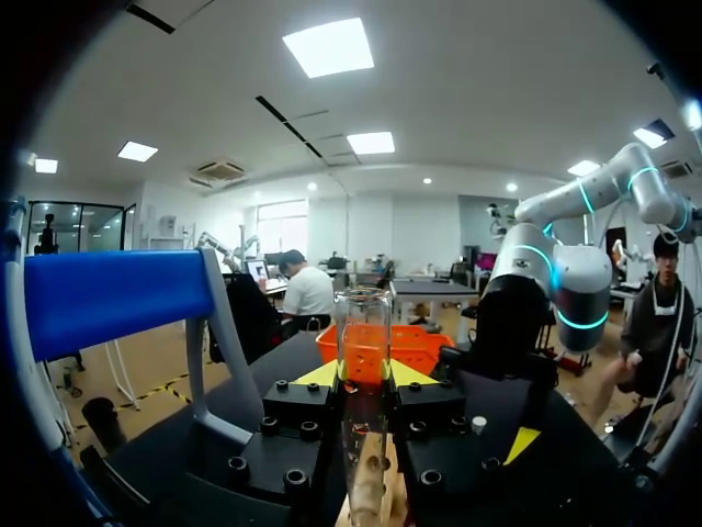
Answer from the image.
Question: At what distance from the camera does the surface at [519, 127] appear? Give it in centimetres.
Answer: 192.9 centimetres from the camera.

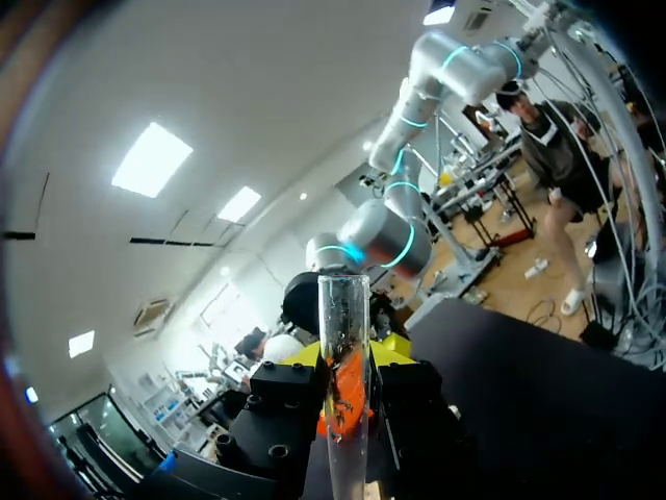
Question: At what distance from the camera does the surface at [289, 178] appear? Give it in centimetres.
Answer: 351.0 centimetres from the camera.

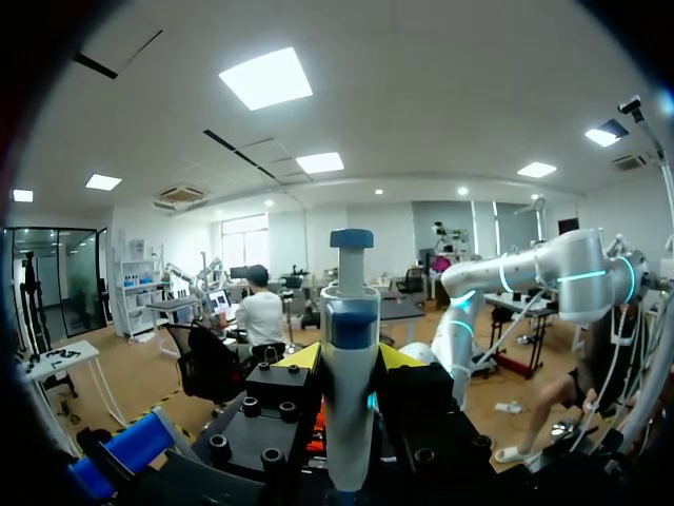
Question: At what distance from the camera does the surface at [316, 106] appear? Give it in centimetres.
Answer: 168.2 centimetres from the camera.

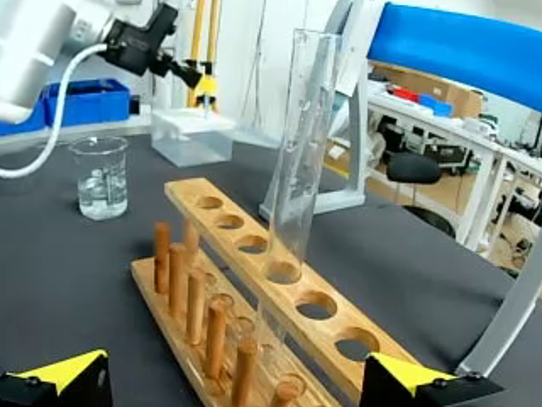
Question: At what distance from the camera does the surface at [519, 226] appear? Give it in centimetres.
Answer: 263.7 centimetres from the camera.

